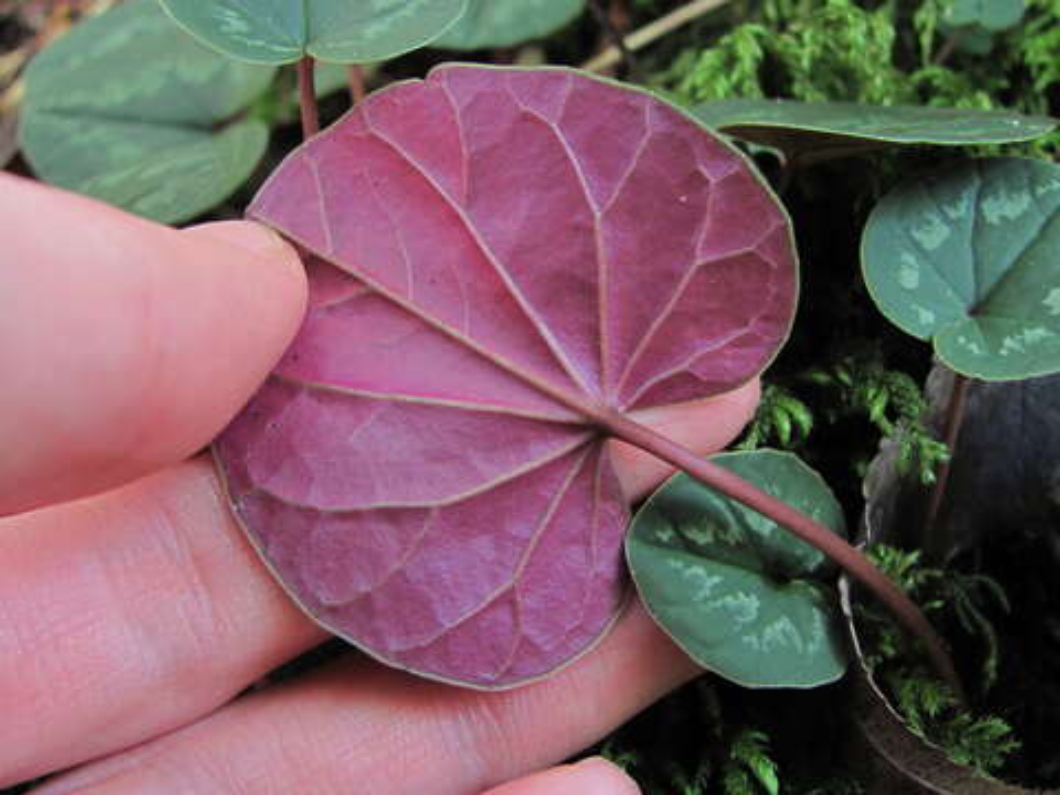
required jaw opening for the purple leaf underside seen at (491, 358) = 53 millimetres
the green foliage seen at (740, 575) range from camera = 147 millimetres
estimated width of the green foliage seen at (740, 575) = 21 millimetres
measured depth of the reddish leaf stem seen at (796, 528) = 141 millimetres
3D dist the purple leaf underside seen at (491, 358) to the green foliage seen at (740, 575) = 29 millimetres
